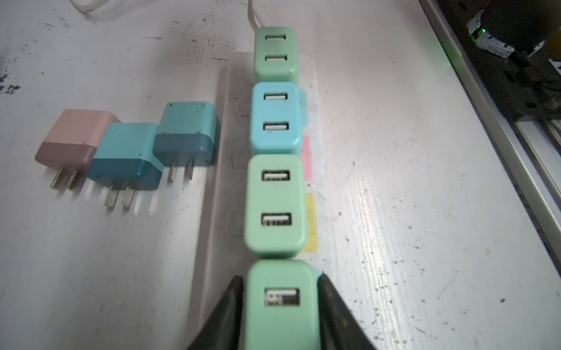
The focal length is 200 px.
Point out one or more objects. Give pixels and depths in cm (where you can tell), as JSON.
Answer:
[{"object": "end green plug", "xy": [280, 320], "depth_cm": 6.6}, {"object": "power strip", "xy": [219, 196]}]

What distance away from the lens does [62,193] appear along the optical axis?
0.159 m

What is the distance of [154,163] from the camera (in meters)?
0.149

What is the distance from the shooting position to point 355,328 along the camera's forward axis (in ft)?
0.206

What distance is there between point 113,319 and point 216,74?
20.7 cm

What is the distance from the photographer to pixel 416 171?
17.1cm

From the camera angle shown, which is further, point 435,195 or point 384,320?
point 435,195

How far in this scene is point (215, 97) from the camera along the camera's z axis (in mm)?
198

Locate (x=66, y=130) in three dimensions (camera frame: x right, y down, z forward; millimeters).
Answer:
(-162, -29, 150)

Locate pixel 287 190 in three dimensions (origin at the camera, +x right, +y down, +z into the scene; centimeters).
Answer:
(0.4, 0.8, 8.4)

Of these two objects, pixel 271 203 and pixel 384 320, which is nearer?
pixel 271 203

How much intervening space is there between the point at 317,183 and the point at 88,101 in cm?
23.3

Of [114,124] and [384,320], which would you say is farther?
[114,124]

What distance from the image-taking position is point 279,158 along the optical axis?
90mm

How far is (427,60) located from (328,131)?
152 mm

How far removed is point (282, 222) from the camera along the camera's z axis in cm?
7.9

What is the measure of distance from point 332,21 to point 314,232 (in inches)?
9.74

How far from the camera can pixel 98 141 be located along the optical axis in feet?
0.488
